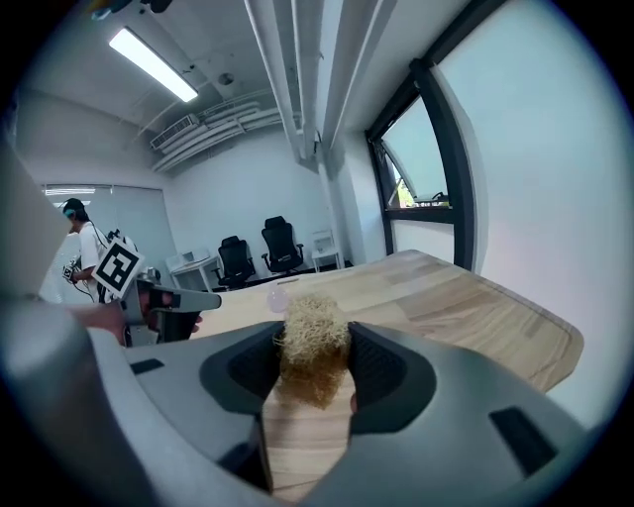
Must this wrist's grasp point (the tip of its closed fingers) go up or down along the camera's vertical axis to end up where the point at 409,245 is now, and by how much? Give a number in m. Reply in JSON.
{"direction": "up", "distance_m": 0.096}

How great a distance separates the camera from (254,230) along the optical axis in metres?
2.519

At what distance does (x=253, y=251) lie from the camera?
257.2 cm

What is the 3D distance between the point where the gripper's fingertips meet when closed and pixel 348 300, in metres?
0.381

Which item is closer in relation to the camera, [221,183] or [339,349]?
[339,349]

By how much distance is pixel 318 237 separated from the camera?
99.82 inches

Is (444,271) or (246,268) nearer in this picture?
(444,271)

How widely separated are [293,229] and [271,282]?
1885mm

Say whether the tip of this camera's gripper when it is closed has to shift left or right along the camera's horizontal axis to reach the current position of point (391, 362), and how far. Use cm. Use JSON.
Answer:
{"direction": "right", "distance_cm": 3.9}

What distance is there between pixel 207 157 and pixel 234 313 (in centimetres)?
319.9

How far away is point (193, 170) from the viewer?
7.335 feet

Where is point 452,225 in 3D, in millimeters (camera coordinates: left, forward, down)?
(-799, 702, -145)

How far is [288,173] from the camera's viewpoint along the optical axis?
2388 mm

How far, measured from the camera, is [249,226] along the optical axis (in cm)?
250.3

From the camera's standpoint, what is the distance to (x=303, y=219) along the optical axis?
2539 mm

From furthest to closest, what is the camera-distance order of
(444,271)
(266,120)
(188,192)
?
(188,192)
(266,120)
(444,271)

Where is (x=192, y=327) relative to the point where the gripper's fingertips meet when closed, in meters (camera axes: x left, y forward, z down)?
(0.197, 0.077, 0.074)

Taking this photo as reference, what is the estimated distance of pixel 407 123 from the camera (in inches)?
33.17

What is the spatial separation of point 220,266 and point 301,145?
8.331ft

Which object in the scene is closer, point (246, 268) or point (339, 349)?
point (339, 349)

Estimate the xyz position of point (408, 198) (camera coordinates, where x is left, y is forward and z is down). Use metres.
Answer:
(-1.003, 1.448, -0.565)

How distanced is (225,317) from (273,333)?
0.578 meters

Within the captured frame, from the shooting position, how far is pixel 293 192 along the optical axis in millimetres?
2454

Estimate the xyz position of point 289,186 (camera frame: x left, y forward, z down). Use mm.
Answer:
(483, 2431, -1089)

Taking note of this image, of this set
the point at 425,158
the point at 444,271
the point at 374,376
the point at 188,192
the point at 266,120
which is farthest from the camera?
the point at 188,192

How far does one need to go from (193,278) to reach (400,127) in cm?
375.1

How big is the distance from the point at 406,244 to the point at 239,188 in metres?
2.712
